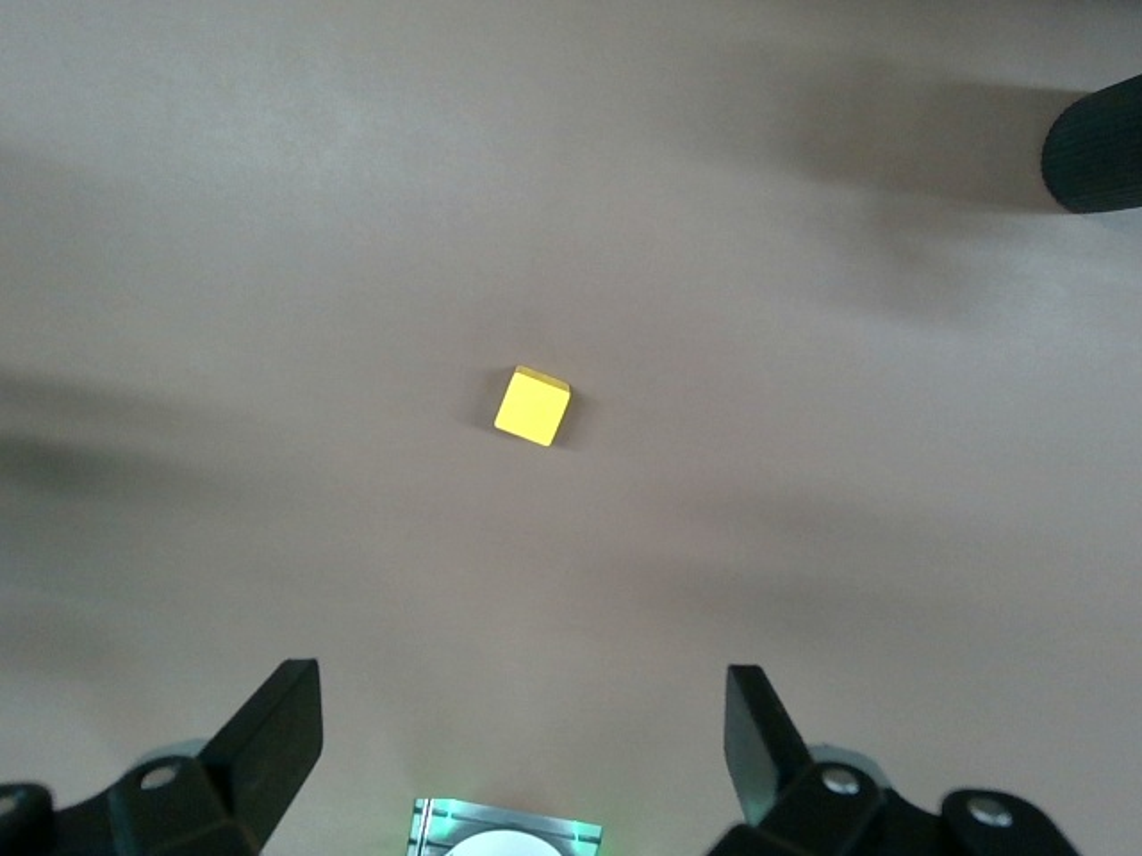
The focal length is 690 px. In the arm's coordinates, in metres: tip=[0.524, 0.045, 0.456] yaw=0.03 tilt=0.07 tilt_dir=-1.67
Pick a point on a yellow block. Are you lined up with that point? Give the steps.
Yellow block: at (532, 409)
Where the gripper would land: (561, 411)
Gap right in the picture ≈ -0.024 m
Gap up in the picture ≈ 0.003 m
Picture right, in the arm's axes = (cos(yaw), sin(yaw)) = (cos(0.03), sin(0.03)) = (1.000, 0.030)
Picture up, in the arm's axes = (-sin(yaw), cos(yaw)) = (-0.030, 1.000)
Move = gap right * picture right + gap up * picture up = -0.024 * (1.000, 0.030) + 0.003 * (-0.030, 1.000) = (-0.024, 0.002) m
New position = tip + move = (0.524, 0.045) + (-0.024, 0.002) = (0.500, 0.047) m
Length of the move = sqrt((-0.024)^2 + 0.002^2) = 0.024 m
Lined up (within 0.02 m)? 0.024 >= 0.02, so no
